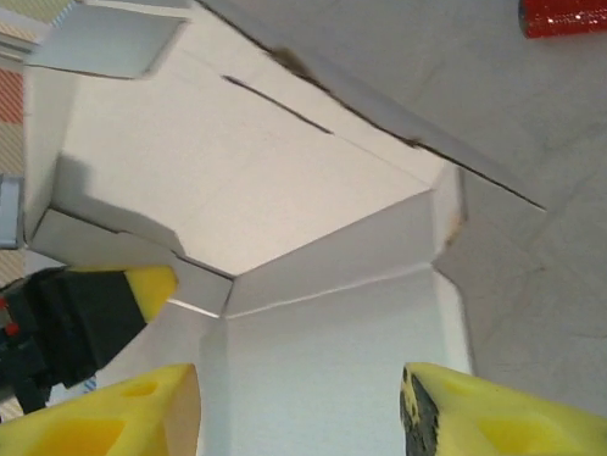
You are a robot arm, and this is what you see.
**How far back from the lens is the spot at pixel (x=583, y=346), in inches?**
12.3in.

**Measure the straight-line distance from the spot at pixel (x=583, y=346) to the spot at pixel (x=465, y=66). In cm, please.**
Best guess: 21.5cm.

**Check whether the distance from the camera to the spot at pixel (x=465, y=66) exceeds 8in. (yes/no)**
yes

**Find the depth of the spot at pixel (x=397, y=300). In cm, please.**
Estimated at 18.1cm.

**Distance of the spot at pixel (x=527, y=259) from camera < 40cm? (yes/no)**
yes

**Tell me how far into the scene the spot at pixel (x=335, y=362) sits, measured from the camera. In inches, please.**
About 8.5in from the camera.

